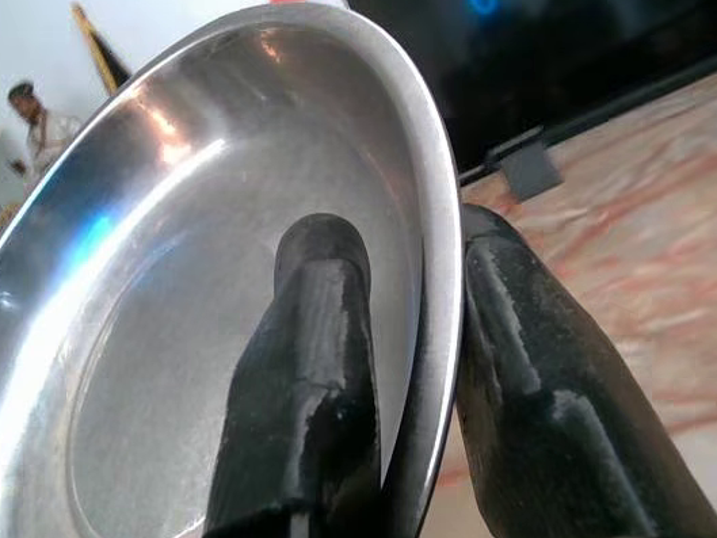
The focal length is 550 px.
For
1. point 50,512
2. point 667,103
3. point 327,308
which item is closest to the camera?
point 327,308

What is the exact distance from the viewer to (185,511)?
0.13 meters

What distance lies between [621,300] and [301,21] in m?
0.39

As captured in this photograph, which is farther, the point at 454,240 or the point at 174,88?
the point at 174,88

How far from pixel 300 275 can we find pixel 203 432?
0.08 meters

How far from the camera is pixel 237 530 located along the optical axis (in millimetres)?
65

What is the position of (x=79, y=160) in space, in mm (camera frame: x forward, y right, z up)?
(193, -100, 39)

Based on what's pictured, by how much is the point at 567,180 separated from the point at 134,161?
689mm

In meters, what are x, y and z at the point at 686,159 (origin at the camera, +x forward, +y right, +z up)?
(0.624, 0.370, 0.124)

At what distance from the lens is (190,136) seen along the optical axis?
18.2cm

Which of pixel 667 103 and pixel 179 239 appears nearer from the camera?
pixel 179 239

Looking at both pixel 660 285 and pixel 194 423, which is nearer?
pixel 194 423

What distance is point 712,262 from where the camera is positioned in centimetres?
42.2

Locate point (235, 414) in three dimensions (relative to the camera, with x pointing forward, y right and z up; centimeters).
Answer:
(6.4, -1.4, -1.7)

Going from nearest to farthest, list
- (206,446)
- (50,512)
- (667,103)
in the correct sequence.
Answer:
(206,446)
(50,512)
(667,103)

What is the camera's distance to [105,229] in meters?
0.20

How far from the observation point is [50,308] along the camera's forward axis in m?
0.20

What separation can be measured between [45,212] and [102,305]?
0.132 ft

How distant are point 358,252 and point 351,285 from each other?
0.01 m

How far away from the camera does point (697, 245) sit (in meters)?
0.45

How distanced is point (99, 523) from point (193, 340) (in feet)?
0.18

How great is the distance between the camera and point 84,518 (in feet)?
0.50

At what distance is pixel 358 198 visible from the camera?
0.13 meters
